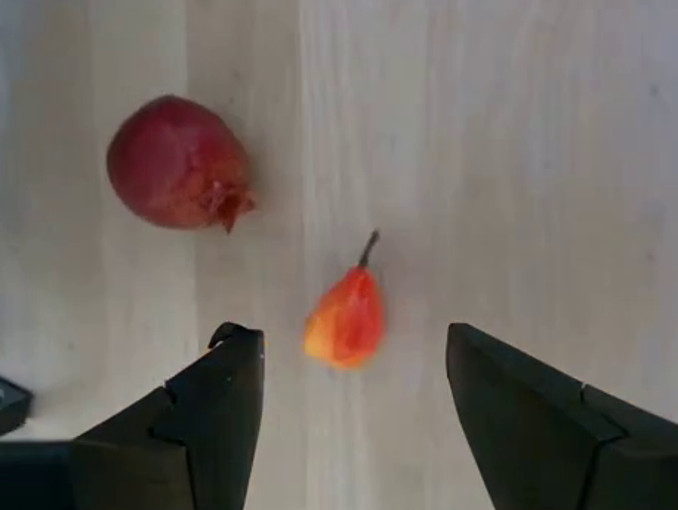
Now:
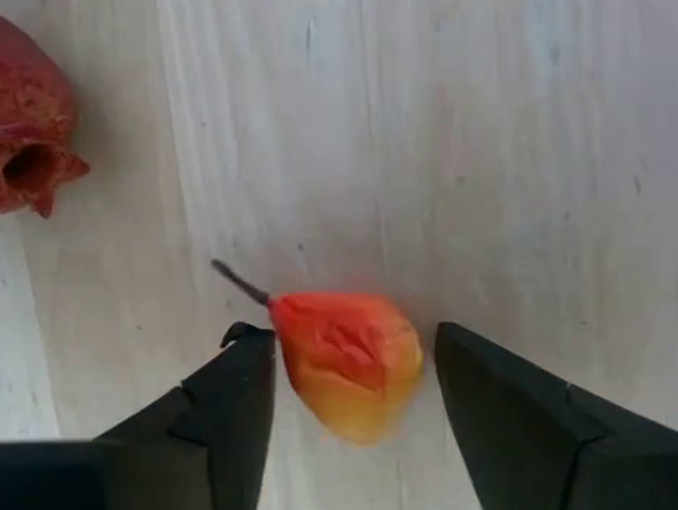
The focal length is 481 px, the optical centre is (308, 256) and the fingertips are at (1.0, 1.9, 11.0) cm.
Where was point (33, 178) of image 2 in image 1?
[225, 210]
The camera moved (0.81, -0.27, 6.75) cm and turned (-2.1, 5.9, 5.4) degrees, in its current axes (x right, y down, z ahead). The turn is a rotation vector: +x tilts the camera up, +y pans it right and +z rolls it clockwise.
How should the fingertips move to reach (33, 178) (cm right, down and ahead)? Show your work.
Match in image 1: (225, 210)
Lens distortion: small
Corrected for the turn = (225, 210) rotated by (2.1, -5.9, -5.4) degrees = (168, 201)
Shift in x = 168 - 33 = 135 px
Pixels from centre = 168 - 308 = -140 px
Depth = (focal length × move right - pixels from centre × move ahead) / shift = (481 × 0.81 - (-140) × 6.75) / 135 = (389.61 - (-945)) / 135 = 1334.61 / 135 = 9.9 cm
Right of the camera = (x - centre x) × depth / focal length = (33 - 308) × 9.9 / 481 = -5.7 cm
Down from the camera = (y - centre y) × depth / focal length = (178 - 256) × 9.9 / 481 = -1.6 cm
Offset = (right, down, depth) - fingertips = (-5.7, -1.6, 9.9) - (1.0, 1.9, 11.0) = (-6.7, -3.5, -1.1) cm
Is that point where the fingertips would close? no
